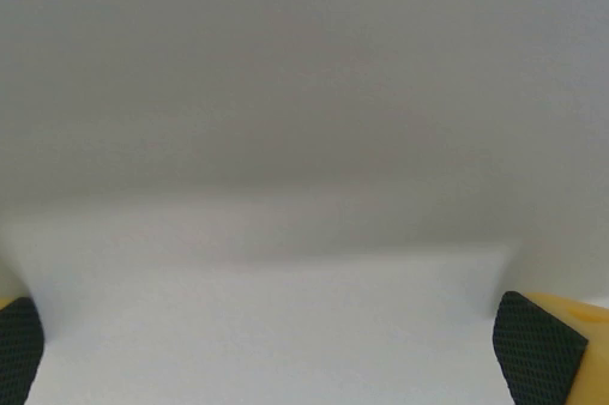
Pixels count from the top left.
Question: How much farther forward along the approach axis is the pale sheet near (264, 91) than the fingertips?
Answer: Around 5 mm forward.

